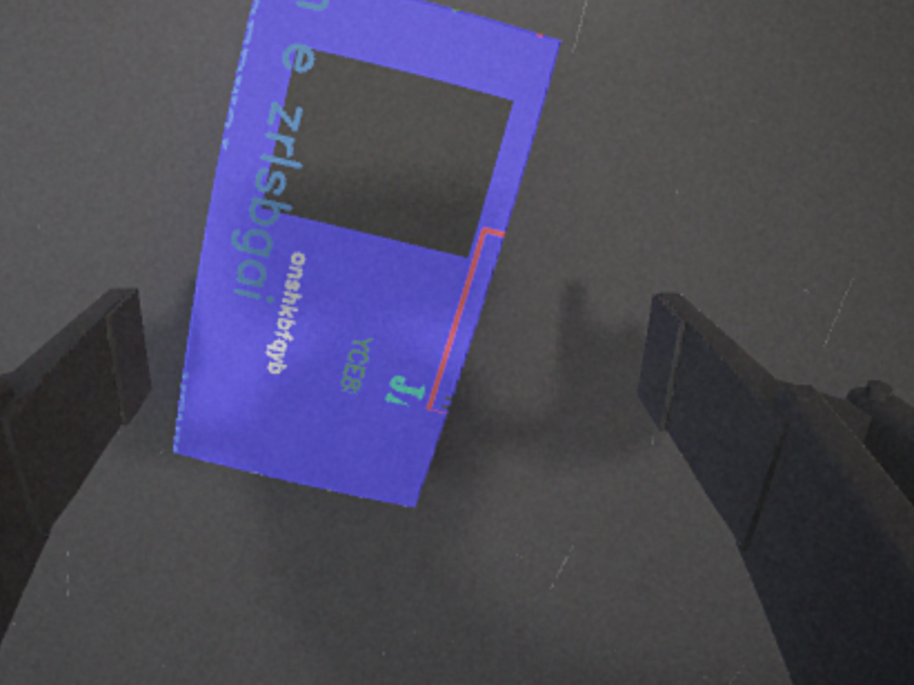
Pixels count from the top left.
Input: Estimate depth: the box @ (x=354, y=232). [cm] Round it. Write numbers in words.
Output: Nineteen centimetres.
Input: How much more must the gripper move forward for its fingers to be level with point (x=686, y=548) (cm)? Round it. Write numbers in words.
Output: Eight centimetres.
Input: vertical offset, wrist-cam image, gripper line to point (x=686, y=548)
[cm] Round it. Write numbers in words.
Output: Thirteen centimetres down.
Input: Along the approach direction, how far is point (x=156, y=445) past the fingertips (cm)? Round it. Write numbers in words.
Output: Eight centimetres.
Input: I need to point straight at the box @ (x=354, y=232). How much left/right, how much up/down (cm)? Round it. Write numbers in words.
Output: One centimetre to the left, one centimetre up.
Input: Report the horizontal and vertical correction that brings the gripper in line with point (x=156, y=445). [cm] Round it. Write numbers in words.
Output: Nine centimetres to the left, eight centimetres down.
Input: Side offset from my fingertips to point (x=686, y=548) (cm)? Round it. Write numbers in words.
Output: Twelve centimetres to the right.
